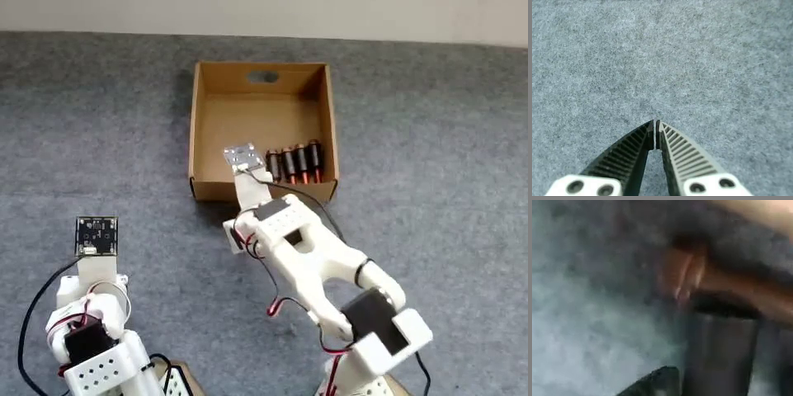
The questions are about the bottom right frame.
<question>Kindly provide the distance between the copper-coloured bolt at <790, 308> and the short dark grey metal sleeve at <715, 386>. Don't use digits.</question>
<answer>One inch</answer>
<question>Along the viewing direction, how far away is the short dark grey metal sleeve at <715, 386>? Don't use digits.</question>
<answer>Four inches</answer>
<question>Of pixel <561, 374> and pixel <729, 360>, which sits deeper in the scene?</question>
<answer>Pixel <561, 374></answer>
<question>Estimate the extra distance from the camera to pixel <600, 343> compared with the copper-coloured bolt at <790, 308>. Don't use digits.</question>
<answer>One inch</answer>
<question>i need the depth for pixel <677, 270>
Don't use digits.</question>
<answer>Five inches</answer>
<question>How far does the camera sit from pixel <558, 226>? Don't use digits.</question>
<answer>Five inches</answer>
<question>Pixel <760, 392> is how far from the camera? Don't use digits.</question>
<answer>Five inches</answer>
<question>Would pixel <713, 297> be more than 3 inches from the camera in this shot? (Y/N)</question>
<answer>Y</answer>
